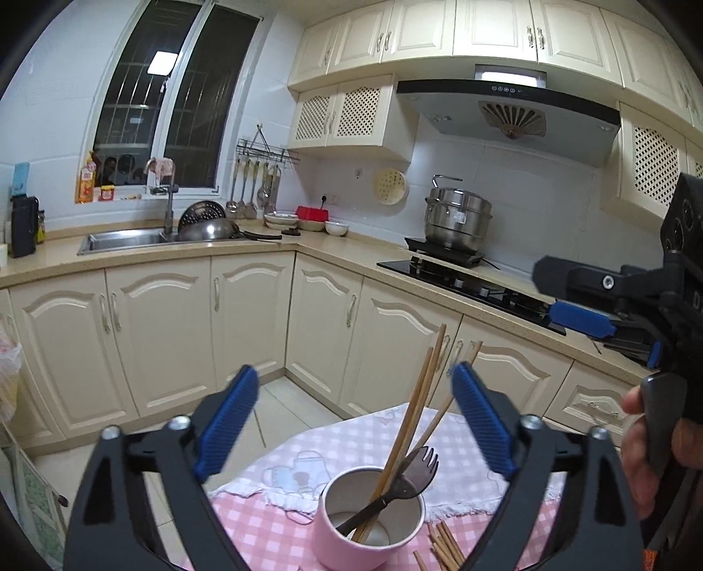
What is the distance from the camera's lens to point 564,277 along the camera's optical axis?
0.307ft

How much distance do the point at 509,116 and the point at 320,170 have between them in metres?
1.371

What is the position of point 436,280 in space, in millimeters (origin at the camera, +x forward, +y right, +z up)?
(988, 309, 53)

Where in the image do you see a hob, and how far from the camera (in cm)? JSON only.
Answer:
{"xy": [465, 281], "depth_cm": 91.1}

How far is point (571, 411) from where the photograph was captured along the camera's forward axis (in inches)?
23.49

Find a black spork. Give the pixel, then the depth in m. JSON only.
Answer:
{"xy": [419, 460], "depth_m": 0.166}

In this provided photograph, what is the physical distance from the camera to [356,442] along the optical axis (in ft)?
1.105

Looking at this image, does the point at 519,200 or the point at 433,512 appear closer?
the point at 433,512

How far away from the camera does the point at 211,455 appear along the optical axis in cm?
6.6

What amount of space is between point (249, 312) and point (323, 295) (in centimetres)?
34.6

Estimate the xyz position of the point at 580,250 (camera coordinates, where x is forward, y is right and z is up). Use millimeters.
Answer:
(936, 1069, 208)

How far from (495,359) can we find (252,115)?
176.6 cm

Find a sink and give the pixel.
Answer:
(123, 239)

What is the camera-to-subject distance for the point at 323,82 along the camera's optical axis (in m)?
1.269

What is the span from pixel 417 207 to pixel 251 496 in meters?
1.493

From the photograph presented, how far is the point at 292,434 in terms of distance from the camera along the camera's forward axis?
3.642 ft

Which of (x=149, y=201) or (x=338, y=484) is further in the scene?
(x=149, y=201)

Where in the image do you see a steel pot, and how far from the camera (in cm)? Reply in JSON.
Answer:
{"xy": [457, 215], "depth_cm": 97.2}

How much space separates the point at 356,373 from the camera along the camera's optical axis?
1.138 m

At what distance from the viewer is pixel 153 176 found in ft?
3.308

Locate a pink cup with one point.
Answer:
[350,546]

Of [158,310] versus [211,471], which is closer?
[211,471]
